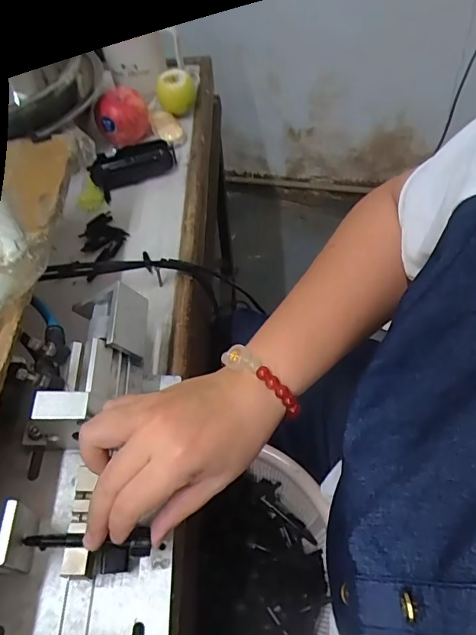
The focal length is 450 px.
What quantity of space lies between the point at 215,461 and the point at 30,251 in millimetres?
221

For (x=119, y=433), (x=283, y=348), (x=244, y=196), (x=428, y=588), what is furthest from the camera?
(x=244, y=196)

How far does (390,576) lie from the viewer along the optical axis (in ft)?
0.734

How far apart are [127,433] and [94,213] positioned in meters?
0.363

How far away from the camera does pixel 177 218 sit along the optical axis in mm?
545

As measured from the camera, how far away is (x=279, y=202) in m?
1.514

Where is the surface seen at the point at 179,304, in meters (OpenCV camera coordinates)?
(-0.061, -0.013, 0.471)

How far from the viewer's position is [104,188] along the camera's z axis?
0.586 metres

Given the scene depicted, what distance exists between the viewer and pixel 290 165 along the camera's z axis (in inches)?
55.59

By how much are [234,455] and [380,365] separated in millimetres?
108

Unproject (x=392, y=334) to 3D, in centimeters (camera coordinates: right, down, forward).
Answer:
(8.3, 0.9, 24.0)

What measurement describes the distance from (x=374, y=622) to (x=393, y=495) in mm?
61

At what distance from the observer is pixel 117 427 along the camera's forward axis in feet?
0.932

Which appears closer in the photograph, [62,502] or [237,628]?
[62,502]

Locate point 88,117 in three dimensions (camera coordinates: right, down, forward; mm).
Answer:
(-202, -271, 608)

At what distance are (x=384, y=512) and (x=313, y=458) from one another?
31.0 cm

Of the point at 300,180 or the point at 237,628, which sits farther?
the point at 300,180

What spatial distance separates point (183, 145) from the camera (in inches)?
24.96

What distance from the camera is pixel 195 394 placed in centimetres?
29.8

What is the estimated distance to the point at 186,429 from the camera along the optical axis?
27.3 cm

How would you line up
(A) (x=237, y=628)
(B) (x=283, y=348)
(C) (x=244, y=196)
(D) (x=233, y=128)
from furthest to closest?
1. (C) (x=244, y=196)
2. (D) (x=233, y=128)
3. (A) (x=237, y=628)
4. (B) (x=283, y=348)

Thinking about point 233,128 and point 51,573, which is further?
point 233,128

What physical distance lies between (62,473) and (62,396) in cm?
7.5
